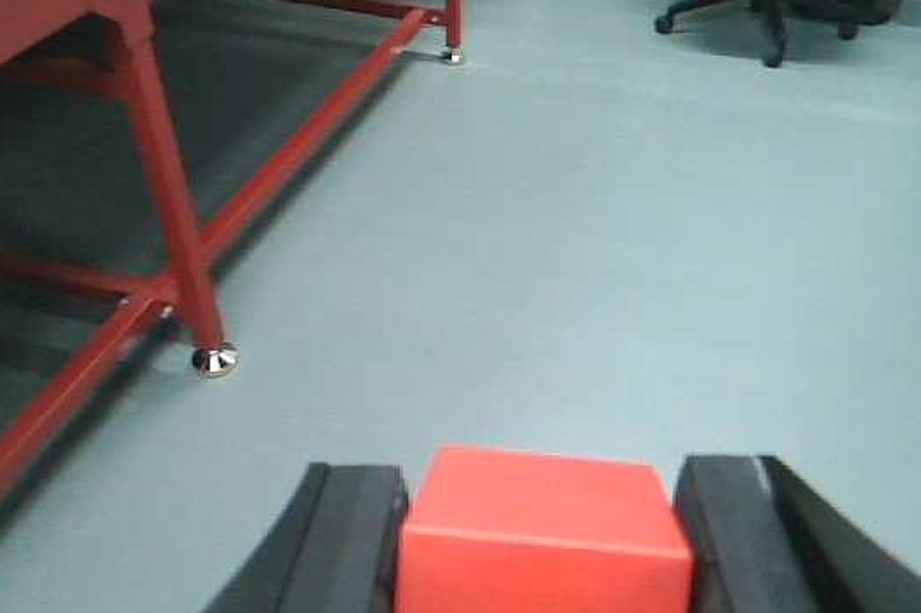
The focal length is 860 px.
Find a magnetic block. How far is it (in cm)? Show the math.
Pixel: (544, 568)
Edge pixels: (399, 588), (689, 593)
Size in pixels = sqrt((689 - 399)^2 + (593 - 588)^2) = 290 px
True size ≈ 3.2 cm
Depth = focal length * true size / size in pixels = 860 * 3.2 / 290 = 9.5 cm
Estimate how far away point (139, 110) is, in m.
1.175
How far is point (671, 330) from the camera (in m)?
1.688
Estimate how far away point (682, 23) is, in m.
2.922
